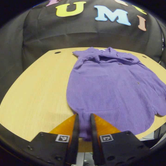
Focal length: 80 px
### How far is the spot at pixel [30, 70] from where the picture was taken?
around 370 millimeters

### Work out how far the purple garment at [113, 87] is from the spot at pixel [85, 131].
around 168 millimeters

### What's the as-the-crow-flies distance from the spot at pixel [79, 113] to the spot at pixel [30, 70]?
around 419 millimeters

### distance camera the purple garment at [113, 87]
around 221 millimeters

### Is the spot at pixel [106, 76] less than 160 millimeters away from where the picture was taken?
no

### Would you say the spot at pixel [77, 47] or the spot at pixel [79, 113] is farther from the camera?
the spot at pixel [77, 47]

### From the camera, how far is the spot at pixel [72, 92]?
around 208 millimeters

